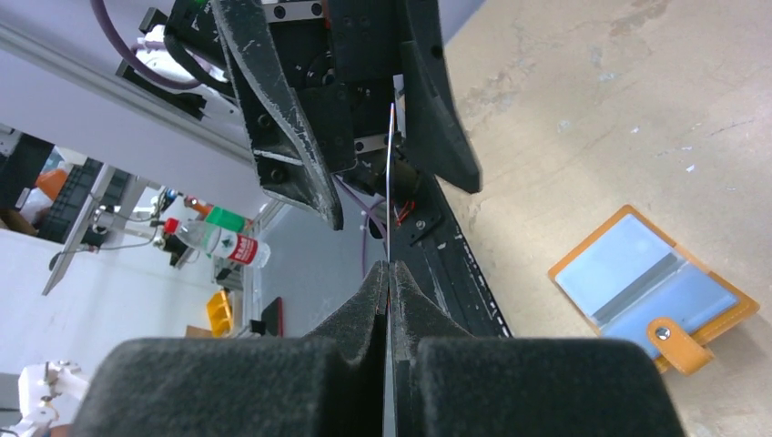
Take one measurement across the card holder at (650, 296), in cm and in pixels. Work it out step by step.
Actual size ≈ 14.3 cm
Edge pixels: (580, 243), (708, 342)
Apparent size = sqrt((708 - 580)^2 + (342 - 243)^2) = 162 px
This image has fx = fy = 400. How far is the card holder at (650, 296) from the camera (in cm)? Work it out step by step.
Distance = focal length * actual size / apparent size = 400 * 14.3 / 162 = 35.3 cm
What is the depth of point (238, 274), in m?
1.159
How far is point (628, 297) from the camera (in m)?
0.345
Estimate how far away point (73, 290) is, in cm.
239.7
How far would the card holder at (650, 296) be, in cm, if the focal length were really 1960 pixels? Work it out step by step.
Distance = focal length * actual size / apparent size = 1960 * 14.3 / 162 = 173.0 cm
